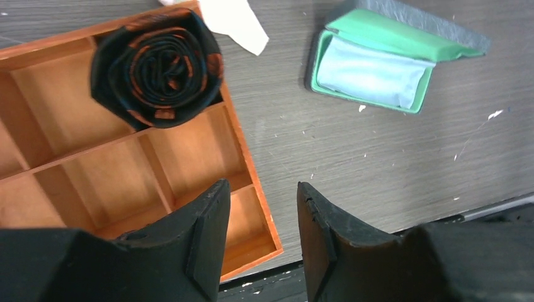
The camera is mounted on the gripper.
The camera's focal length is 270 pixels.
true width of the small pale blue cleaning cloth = 5.7 centimeters.
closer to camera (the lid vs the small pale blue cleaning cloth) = The lid.
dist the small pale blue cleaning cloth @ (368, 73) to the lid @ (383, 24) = 7.4 centimeters.
